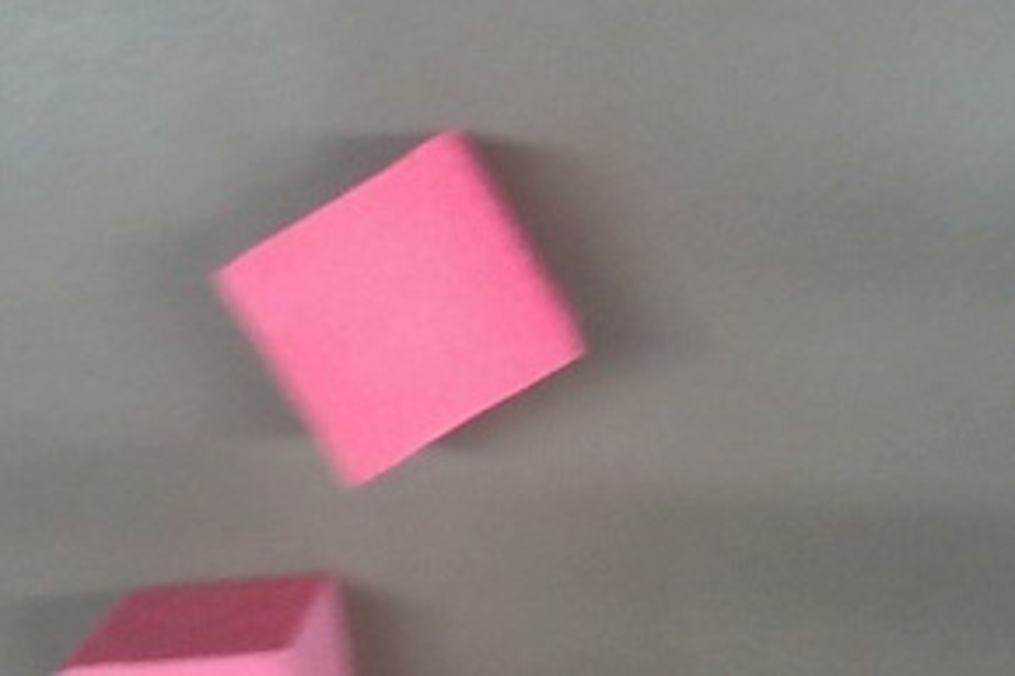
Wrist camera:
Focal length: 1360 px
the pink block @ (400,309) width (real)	6.5 cm
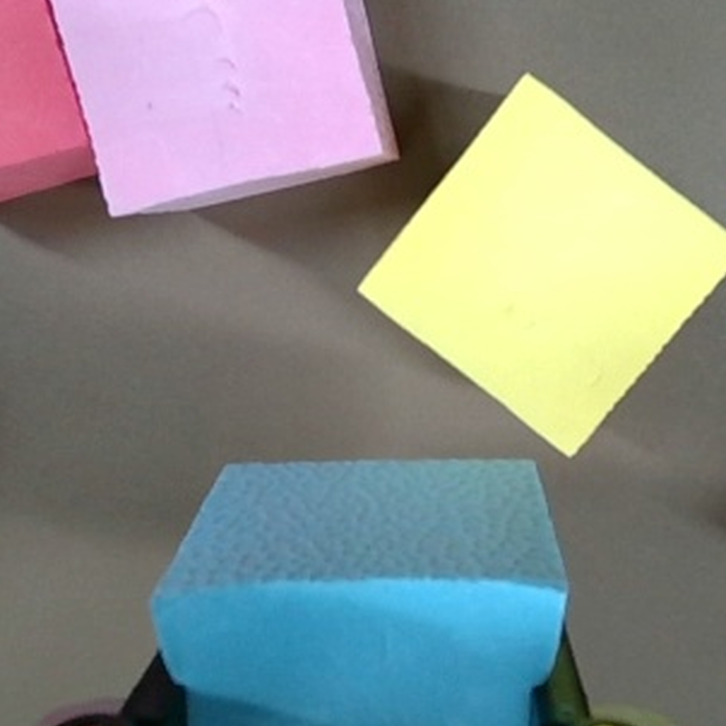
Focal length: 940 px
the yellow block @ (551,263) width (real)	6.0 cm
